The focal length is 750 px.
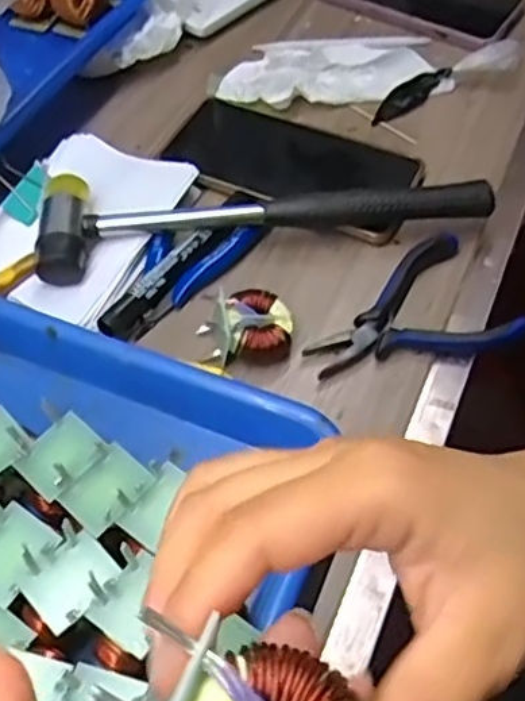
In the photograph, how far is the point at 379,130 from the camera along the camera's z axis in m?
0.515

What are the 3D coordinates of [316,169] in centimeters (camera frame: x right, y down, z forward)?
(3.8, -12.7, 52.6)

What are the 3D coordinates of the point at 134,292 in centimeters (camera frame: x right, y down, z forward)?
(-7.2, -3.2, 41.7)

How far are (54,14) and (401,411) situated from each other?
0.369 m

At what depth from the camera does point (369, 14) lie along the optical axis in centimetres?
59.1

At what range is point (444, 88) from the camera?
21.17 inches

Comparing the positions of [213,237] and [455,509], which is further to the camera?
[213,237]

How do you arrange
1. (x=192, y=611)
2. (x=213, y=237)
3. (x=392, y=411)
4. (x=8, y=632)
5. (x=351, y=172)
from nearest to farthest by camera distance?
(x=192, y=611) → (x=8, y=632) → (x=392, y=411) → (x=213, y=237) → (x=351, y=172)

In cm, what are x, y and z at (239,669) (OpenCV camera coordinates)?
(-0.5, 6.9, 16.5)

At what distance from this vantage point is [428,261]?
44.2 centimetres

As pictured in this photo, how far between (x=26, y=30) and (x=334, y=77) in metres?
0.227

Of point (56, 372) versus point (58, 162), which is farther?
point (58, 162)

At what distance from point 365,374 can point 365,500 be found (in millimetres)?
236

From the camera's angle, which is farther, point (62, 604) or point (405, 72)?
point (405, 72)

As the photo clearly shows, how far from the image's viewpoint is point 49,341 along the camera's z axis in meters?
0.398

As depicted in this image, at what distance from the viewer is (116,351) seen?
390 mm

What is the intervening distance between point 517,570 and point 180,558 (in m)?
0.082

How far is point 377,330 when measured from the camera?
41.6cm

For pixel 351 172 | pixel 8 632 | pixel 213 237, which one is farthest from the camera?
pixel 351 172

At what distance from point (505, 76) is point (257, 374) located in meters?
0.301

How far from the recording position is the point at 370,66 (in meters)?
0.554

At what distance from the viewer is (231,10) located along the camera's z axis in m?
0.577

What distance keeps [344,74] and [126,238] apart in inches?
8.63
